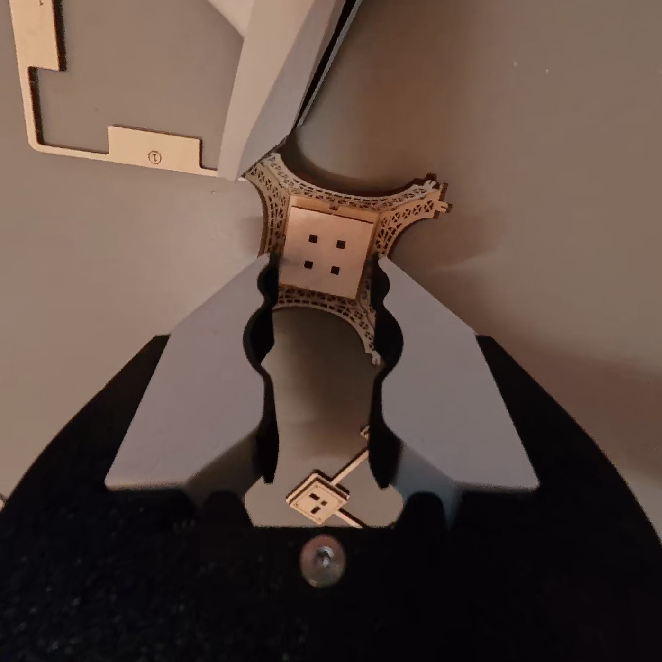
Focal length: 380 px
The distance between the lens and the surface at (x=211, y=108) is 134 millimeters.
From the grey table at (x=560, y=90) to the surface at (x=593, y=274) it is 79 millimeters.
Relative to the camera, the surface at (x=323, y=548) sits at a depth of 55 millimeters.
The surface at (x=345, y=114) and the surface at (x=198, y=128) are 56 millimeters apart.
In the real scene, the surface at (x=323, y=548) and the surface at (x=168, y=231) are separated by 138 millimeters, point to point.
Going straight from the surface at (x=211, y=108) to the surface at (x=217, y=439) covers 123 millimeters.
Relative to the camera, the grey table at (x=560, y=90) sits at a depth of 138 millimeters.
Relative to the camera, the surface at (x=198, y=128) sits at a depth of 137 millimeters.
